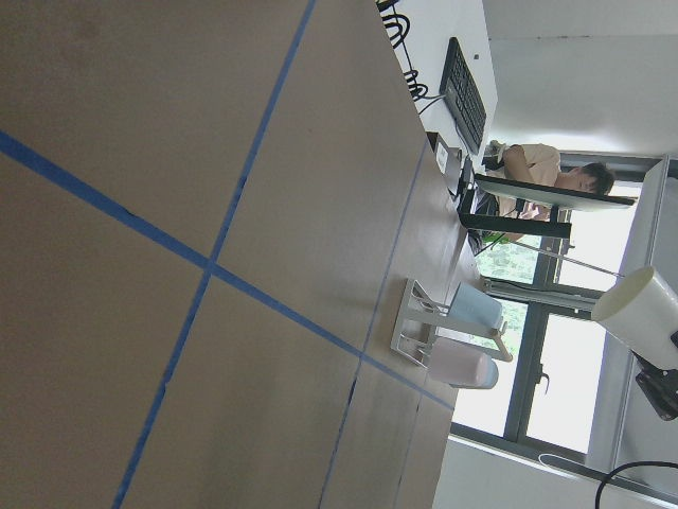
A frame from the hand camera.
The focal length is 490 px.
- How far into the scene is the spot at pixel (445, 283), counting from the camera in centimetres? Answer in JSON.
- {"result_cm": 114.0}
- Work out how far the spot at pixel (430, 117) is from the camera's viewpoint. [centimetres] Answer in JSON.
- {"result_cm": 117.2}
- Do you think the spot at pixel (130, 203) or the spot at pixel (215, 433) is closer to the camera? Answer in JSON.
- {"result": "spot at pixel (130, 203)"}
- depth check: the spot at pixel (254, 347) vs the spot at pixel (141, 280), which is farther
Answer in JSON.
- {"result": "spot at pixel (254, 347)"}
- What's the distance to the spot at pixel (551, 379) from the camera position in centimetres? Answer in JSON.
- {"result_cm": 267.8}
